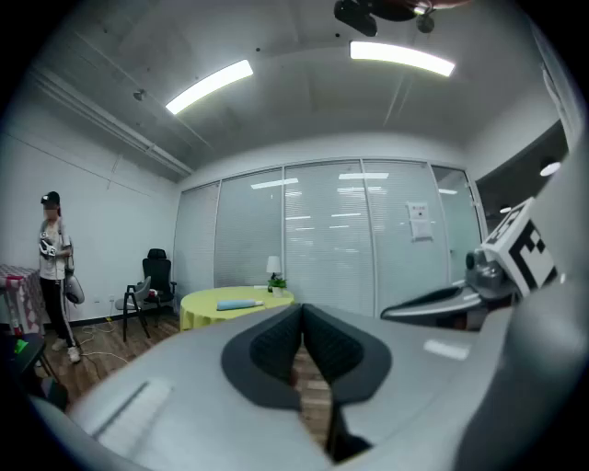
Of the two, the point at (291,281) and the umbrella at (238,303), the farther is the point at (291,281).
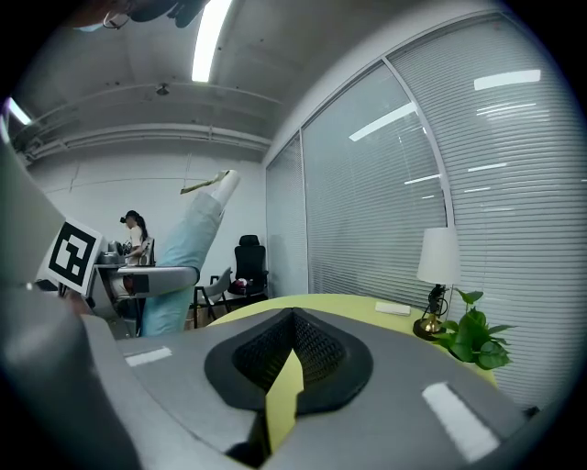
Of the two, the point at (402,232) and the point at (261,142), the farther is the point at (261,142).
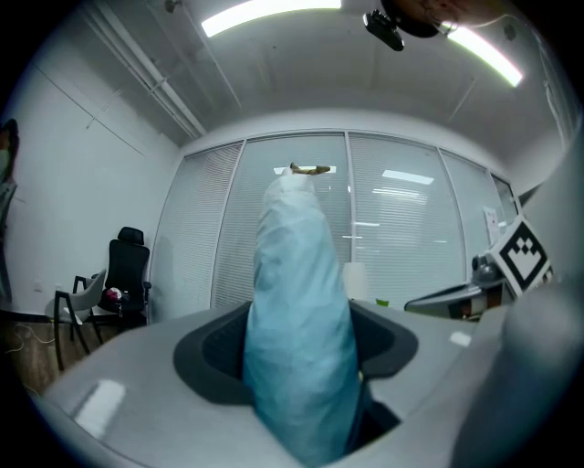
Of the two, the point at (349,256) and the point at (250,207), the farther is the point at (250,207).
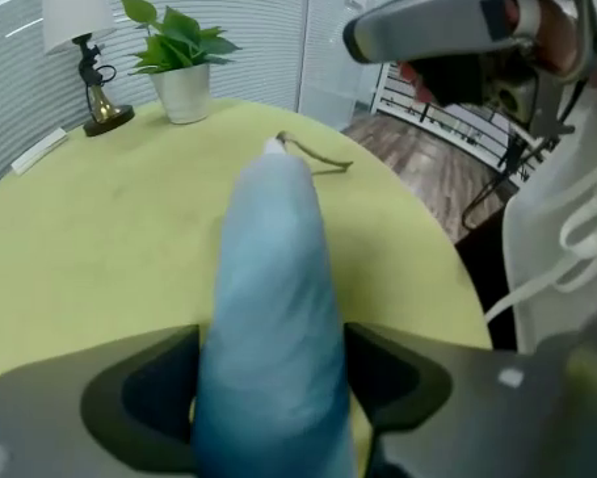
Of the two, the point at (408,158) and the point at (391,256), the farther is the point at (408,158).
